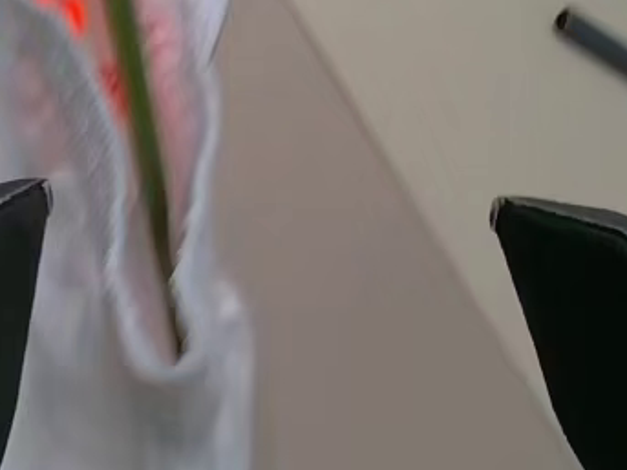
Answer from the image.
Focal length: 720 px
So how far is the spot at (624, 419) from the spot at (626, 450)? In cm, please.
0.3 centimetres
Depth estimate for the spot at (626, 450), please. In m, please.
0.081 metres
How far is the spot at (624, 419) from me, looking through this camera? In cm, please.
8.0 centimetres
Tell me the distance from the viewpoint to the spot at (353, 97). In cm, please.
42.5 centimetres
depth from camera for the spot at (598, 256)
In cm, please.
8.3 centimetres
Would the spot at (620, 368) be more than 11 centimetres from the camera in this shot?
no
